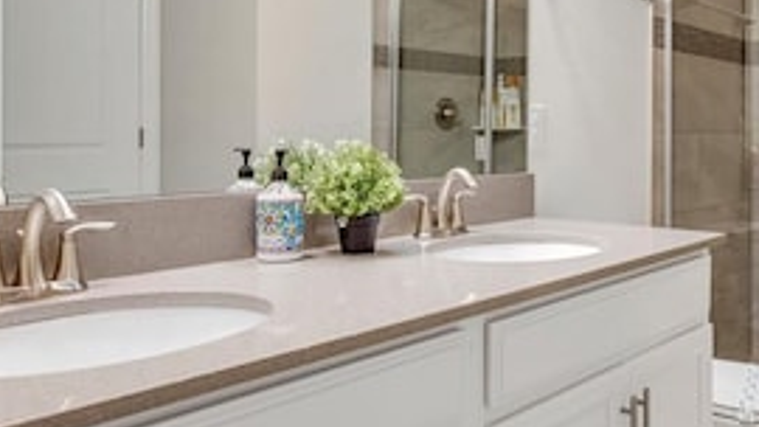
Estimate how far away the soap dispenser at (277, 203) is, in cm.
134.9
